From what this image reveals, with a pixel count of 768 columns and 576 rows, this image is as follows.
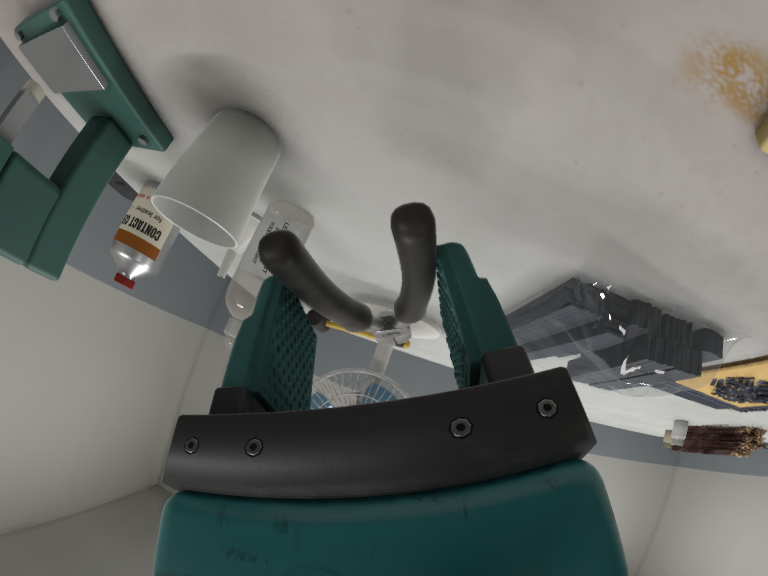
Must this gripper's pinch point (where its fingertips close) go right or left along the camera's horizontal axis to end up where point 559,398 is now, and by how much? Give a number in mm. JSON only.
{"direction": "right", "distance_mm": 41}

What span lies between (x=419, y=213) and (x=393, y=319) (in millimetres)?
114

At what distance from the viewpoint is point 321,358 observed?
2767mm

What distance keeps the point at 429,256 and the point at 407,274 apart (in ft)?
0.052

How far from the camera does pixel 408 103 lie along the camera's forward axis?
181mm

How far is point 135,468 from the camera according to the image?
1960 mm

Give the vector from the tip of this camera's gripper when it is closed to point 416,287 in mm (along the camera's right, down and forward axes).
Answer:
(18, -3, -4)

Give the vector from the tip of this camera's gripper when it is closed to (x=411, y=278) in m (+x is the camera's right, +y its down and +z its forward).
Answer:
(0.016, -0.007, -0.012)

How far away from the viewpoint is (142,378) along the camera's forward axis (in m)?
1.971

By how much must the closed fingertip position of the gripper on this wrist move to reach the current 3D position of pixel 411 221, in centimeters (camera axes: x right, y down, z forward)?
(1.3, -2.1, -4.3)

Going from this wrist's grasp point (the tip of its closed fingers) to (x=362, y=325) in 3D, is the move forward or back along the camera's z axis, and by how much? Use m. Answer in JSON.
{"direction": "forward", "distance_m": 0.041}

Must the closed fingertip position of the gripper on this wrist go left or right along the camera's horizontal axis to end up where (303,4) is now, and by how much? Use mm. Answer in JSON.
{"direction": "left", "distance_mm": 37}

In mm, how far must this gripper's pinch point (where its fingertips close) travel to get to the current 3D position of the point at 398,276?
350

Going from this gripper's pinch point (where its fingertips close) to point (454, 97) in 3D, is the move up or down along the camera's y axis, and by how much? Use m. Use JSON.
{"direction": "up", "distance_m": 0.111}

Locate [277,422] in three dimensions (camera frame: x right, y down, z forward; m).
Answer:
(-0.023, 0.029, 0.066)

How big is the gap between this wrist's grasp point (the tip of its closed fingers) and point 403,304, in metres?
0.029

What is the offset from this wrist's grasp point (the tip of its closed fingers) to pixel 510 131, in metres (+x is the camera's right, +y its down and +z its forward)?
(0.081, -0.096, 0.041)

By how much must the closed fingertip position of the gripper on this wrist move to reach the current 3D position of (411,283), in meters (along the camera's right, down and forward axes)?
(0.016, -0.005, -0.007)

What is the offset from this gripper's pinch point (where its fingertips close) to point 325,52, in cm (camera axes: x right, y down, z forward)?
(-2.8, -14.0, 2.7)
